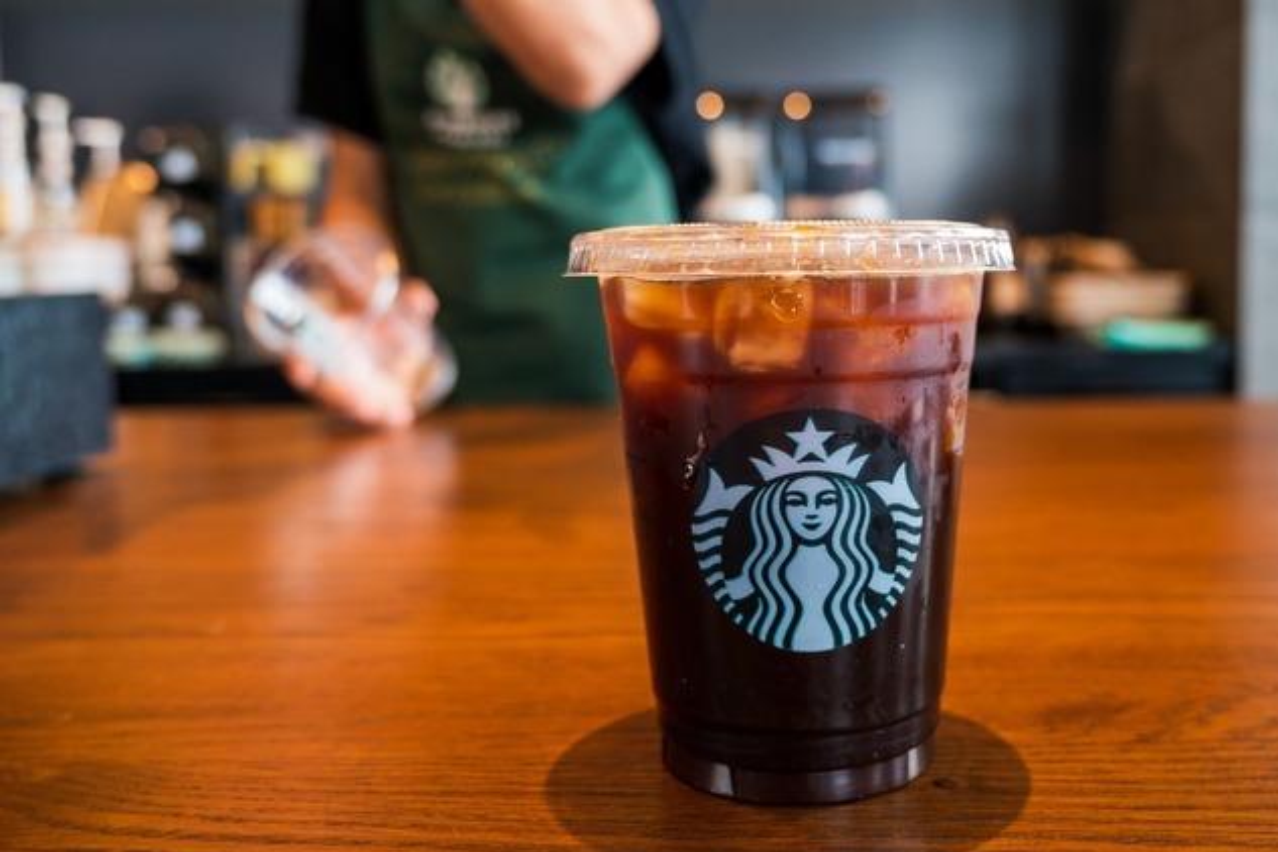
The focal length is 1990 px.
* **line length point (762, 299) to the clear plastic lid at (790, 249):** 1.4cm
* **viewer distance to the clear plastic lid at (790, 249):** 45.4cm
* **depth reading for the ice cube at (764, 322):** 45.9cm
* **point (800, 588) z-depth:** 46.4cm
* **depth at point (762, 299):** 46.0cm
* **Distance (point (830, 729), the ice cube at (764, 322)):** 9.8cm
